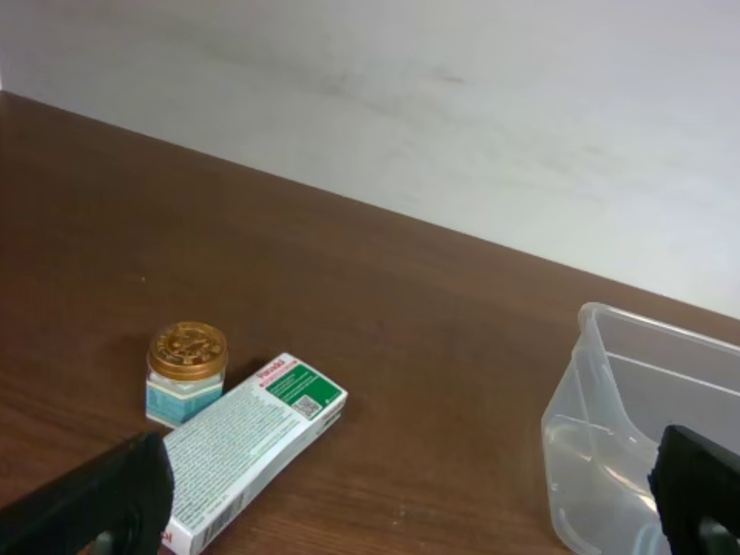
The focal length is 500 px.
To reach the box at [239, 441], the hand has to go left.
The straight-line distance between the gripper tips and the gold lid is 21.0 cm.
